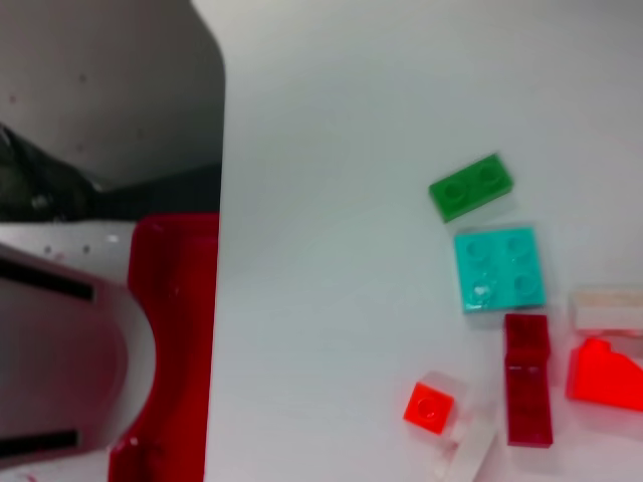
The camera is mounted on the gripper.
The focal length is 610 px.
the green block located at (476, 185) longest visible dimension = 32mm.
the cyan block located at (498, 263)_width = 31mm.
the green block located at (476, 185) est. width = 17mm.
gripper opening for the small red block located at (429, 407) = 15mm.
